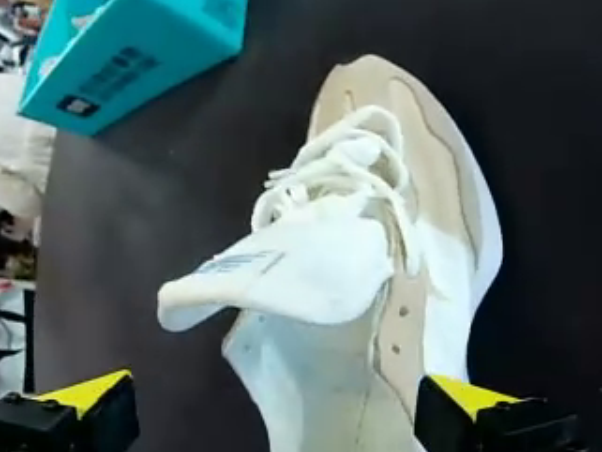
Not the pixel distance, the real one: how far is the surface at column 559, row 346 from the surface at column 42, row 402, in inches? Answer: 9.2
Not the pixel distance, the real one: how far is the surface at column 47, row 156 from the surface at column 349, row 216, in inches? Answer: 42.6
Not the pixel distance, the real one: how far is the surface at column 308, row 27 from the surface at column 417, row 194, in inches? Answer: 8.9
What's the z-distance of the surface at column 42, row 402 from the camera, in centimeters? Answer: 7.1
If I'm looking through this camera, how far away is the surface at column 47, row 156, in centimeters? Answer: 93.5
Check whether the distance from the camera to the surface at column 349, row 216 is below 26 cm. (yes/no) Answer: Yes
